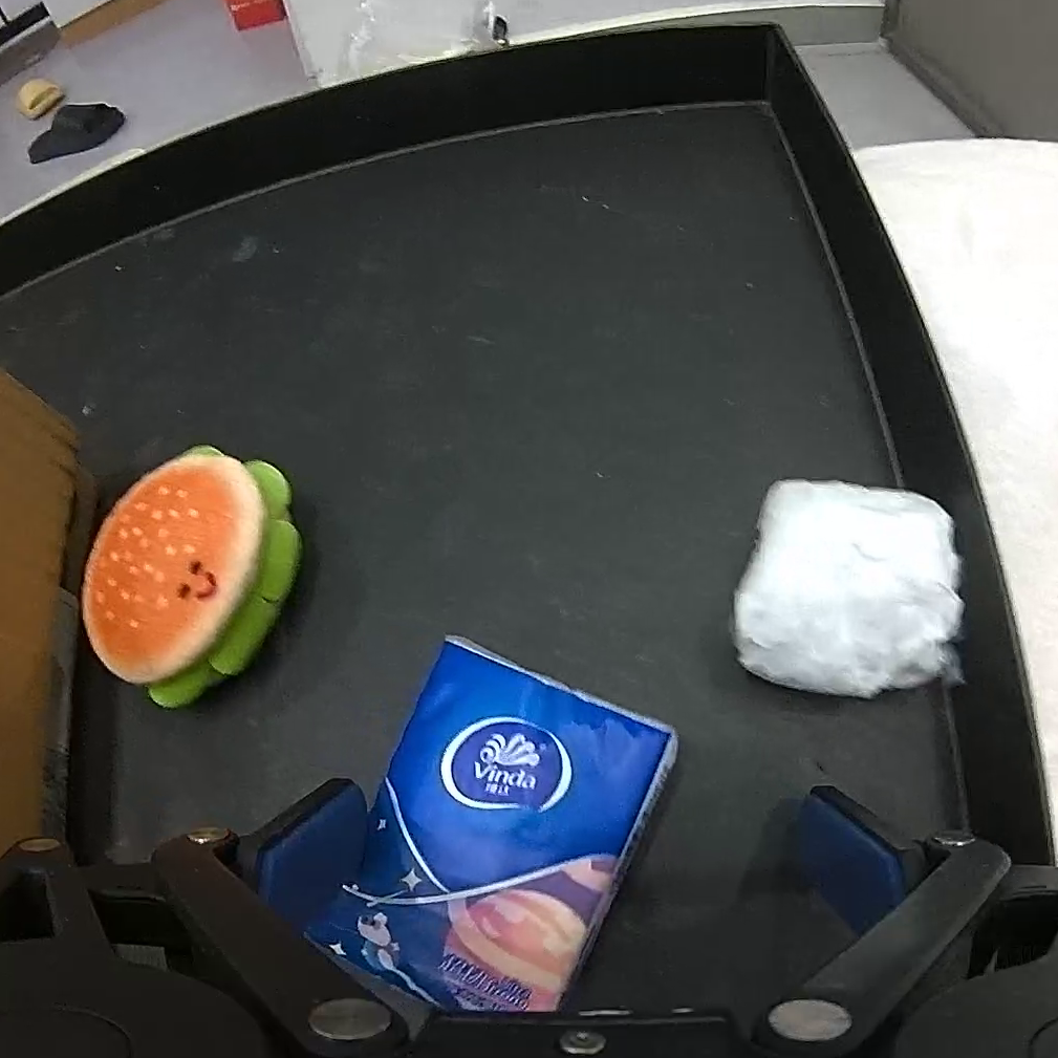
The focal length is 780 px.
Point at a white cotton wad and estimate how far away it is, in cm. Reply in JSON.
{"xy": [848, 603], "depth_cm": 14.6}
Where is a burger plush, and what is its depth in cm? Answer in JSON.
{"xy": [195, 556], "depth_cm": 16.1}
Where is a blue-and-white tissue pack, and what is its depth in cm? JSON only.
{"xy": [516, 797], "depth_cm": 14.1}
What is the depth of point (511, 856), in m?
0.136
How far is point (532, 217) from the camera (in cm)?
22.0
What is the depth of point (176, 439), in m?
0.208
